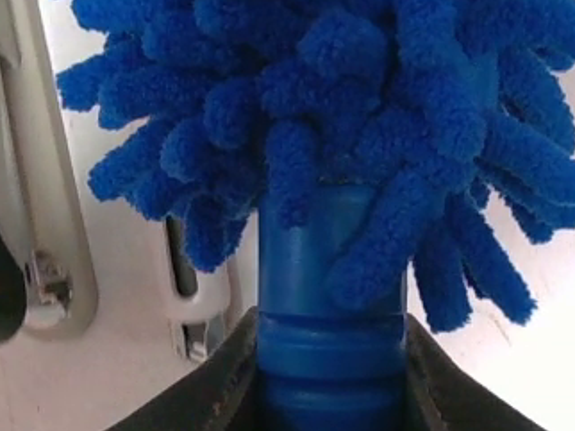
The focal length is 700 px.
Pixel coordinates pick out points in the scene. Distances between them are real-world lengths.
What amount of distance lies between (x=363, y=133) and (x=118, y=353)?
7.75 inches

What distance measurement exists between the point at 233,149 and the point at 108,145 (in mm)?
179

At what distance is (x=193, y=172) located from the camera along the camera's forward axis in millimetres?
104

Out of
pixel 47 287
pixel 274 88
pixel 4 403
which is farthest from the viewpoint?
pixel 4 403

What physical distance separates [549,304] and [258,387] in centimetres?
14.9

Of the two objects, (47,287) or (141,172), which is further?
(47,287)

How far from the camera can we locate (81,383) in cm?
27.6

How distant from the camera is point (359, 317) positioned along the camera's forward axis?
0.108 metres

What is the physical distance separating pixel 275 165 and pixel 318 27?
20mm

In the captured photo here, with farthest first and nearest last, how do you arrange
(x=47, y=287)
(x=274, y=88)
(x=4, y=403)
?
(x=4, y=403) → (x=47, y=287) → (x=274, y=88)

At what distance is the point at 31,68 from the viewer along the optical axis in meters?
0.271

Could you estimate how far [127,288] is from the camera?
0.270m

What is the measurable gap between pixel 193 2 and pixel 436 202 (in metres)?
0.046

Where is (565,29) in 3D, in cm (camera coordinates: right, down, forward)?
(4.0, -2.7, 10.0)

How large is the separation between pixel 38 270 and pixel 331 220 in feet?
0.601

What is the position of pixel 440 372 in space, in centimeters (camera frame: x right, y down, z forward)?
(2.3, 2.4, 10.4)

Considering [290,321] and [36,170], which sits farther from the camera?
[36,170]

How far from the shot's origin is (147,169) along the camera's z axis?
11.3 cm

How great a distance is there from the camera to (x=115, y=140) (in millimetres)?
270

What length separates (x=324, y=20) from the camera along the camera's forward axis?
3.82 inches

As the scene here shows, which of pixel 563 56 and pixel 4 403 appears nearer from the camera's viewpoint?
pixel 563 56

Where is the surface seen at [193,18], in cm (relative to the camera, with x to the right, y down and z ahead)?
(-1.3, -2.8, 10.2)

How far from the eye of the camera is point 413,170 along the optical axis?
0.332ft
